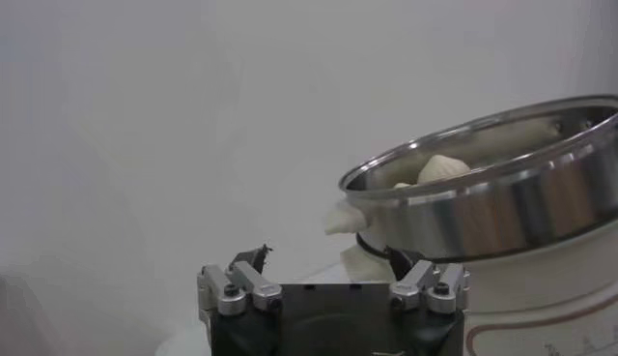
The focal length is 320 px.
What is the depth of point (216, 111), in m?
0.623
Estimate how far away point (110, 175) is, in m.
0.596
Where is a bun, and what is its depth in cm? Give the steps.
Position in the image: (439, 168)
Opposite edges: (420, 171), (462, 162)
Size in the image = sqrt((462 - 420)**2 + (171 - 162)**2) = 43 px
True size ~ 5.6 cm
Depth = focal length * true size / size in the image = 320 * 5.6 / 43 = 41.7 cm
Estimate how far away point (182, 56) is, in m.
0.598
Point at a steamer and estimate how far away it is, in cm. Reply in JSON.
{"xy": [502, 207], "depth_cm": 25.7}
